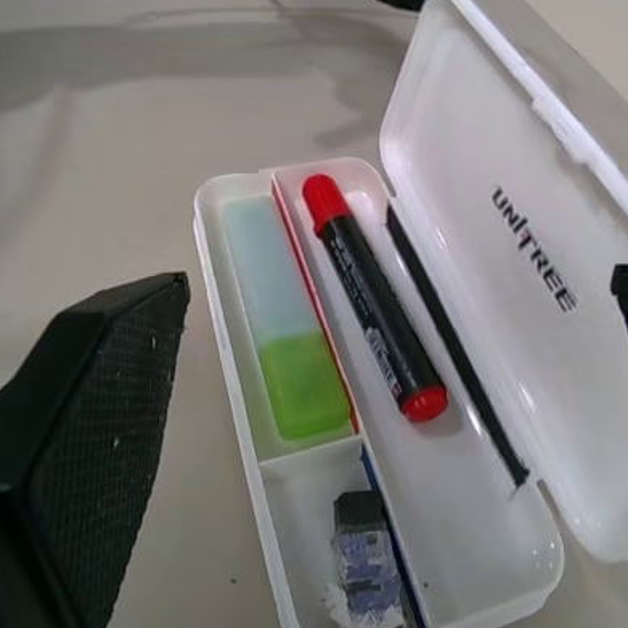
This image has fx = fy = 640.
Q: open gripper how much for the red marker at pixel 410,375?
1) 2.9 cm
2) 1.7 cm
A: 2) 1.7 cm
